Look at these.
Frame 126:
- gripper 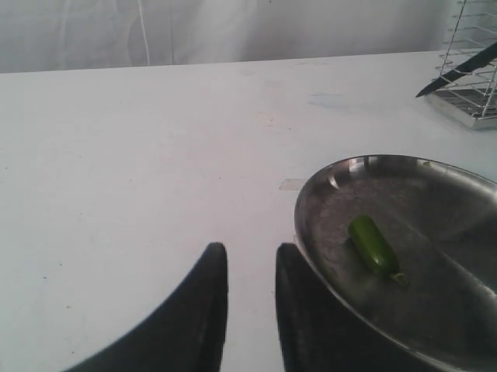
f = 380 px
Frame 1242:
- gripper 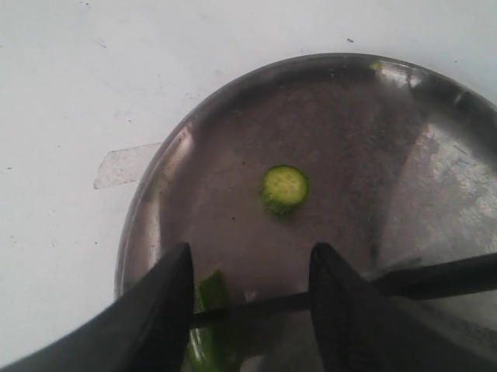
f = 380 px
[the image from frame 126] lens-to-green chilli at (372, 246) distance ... 31.5 cm.
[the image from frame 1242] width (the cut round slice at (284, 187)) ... 2.7 cm.
